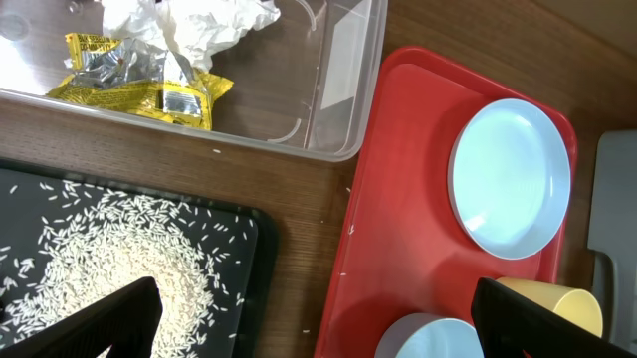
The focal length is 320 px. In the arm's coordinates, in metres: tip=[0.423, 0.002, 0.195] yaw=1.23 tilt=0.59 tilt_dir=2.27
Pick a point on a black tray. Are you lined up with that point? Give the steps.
Black tray: pixel (25, 205)
Going straight down, the gripper lands at: (244, 226)
Offset right in the picture ≈ -0.159 m
Offset up in the picture ≈ 0.018 m
Picture right, in the arm's axes = (cos(yaw), sin(yaw)) = (cos(1.23), sin(1.23)) = (0.334, 0.942)
Picture up, in the arm's axes = (-sin(yaw), cos(yaw)) = (-0.942, 0.334)
Move = offset right × picture right + offset up × picture up = -0.159 × (0.334, 0.942) + 0.018 × (-0.942, 0.334) = (-0.070, -0.144) m
Goal = tip + move = (0.423, 0.002) + (-0.070, -0.144) = (0.353, -0.142) m
Distance to move = √((-0.070)² + (-0.144)²) = 0.160 m
Lined up (within 0.02 m)? 0.160 ≥ 0.02, so no
